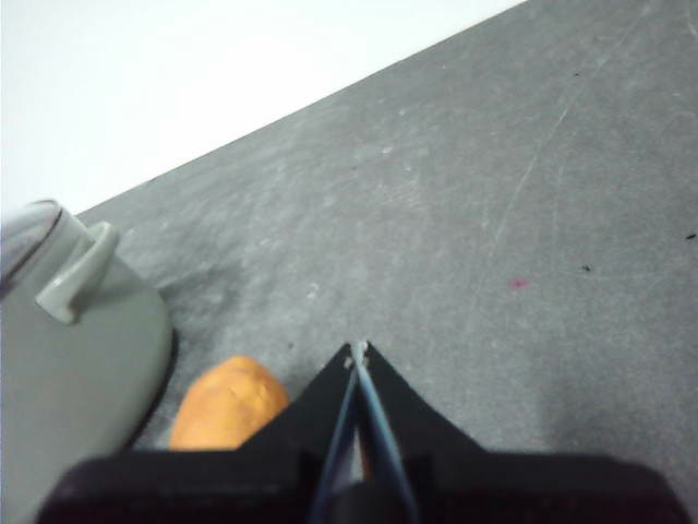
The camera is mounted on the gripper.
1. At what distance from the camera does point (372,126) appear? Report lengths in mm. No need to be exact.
approximately 583 mm
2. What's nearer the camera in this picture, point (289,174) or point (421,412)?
point (421,412)
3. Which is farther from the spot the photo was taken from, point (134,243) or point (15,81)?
point (15,81)
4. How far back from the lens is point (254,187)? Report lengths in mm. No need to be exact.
approximately 613 mm
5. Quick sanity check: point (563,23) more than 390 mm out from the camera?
yes
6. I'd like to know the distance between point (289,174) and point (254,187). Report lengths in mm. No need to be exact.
approximately 51 mm
